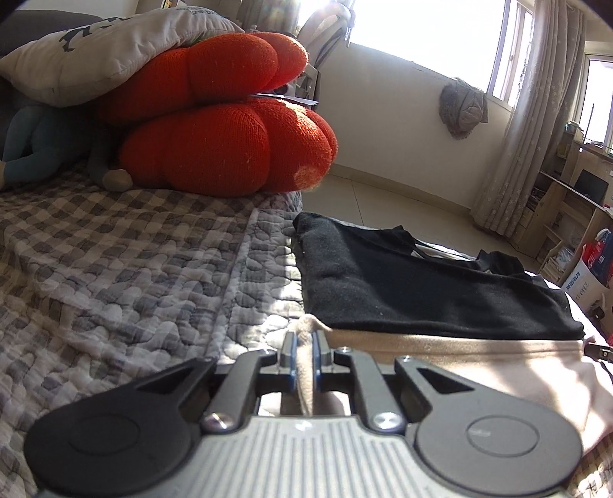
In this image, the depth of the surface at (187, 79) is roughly 0.29 m.
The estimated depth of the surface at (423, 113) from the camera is 1.80 m.
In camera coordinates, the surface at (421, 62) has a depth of 1.63 m.
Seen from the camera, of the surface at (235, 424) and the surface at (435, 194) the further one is the surface at (435, 194).
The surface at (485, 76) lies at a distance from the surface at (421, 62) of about 0.58 m.
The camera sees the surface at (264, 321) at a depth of 0.19 m.
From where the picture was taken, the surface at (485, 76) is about 1.57 m away.
